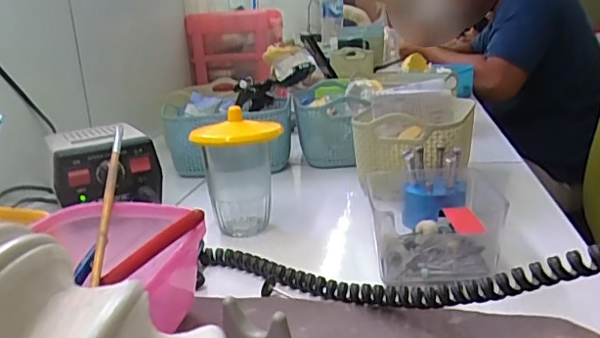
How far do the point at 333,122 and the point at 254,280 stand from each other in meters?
0.306

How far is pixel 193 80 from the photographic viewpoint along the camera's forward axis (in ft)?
3.820

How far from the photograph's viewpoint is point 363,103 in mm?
686

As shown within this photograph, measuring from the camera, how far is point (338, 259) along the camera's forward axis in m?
0.691

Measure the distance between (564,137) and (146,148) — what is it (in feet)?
3.692

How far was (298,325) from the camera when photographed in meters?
0.352

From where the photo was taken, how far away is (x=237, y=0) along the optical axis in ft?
4.485

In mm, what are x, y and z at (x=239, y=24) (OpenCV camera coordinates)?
(-122, -293, 1103)

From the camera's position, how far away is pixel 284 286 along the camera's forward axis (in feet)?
1.324

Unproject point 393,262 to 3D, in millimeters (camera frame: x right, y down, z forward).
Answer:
(69, 69, 402)

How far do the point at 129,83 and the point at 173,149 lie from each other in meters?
0.729

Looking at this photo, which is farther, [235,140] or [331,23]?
[331,23]

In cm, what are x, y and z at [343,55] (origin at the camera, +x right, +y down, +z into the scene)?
(11.6, -30.3, 144.3)

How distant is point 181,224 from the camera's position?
336mm

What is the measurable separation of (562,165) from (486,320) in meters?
1.167

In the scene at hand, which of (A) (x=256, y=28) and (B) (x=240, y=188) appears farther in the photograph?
(A) (x=256, y=28)

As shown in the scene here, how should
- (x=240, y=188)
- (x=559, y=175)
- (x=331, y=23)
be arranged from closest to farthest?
1. (x=240, y=188)
2. (x=559, y=175)
3. (x=331, y=23)

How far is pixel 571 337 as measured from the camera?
0.322 meters

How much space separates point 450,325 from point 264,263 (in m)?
0.151

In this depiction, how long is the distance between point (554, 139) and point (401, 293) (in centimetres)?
114.0

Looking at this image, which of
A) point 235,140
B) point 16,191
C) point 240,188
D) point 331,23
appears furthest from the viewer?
point 331,23

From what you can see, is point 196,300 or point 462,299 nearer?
point 462,299

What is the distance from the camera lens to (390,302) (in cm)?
35.6
